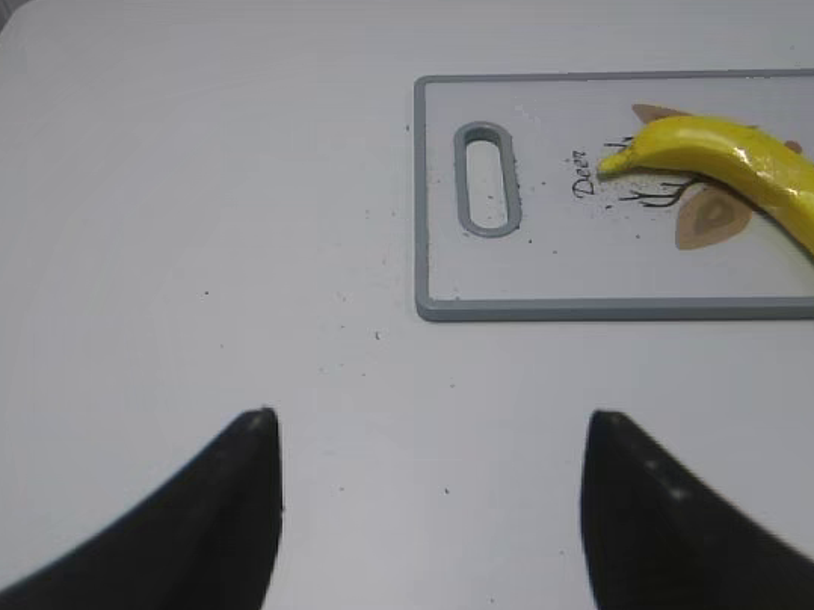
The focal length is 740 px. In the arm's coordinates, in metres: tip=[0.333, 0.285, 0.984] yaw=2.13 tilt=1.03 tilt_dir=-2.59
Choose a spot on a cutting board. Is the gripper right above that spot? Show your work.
Cutting board: at (535, 299)
Where the gripper would land: below the image
Offset right in the image: about 0.069 m
Offset up in the image: about 0.203 m
Image right, in the arm's axes = (cos(yaw), sin(yaw)) = (cos(2.13), sin(2.13)) = (-0.531, 0.848)
Image up, in the arm's axes = (-sin(yaw), cos(yaw)) = (-0.848, -0.531)
Move = offset right * image right + offset up * image up = 0.069 * (-0.531, 0.848) + 0.203 * (-0.848, -0.531) = (-0.209, -0.049) m
New position = tip + move = (0.333, 0.285) + (-0.209, -0.049) = (0.124, 0.236) m
Distance to move = sqrt((-0.209)^2 + (-0.049)^2) = 0.215 m
Lined up (within 0.02 m)? 0.215 >= 0.02, so no
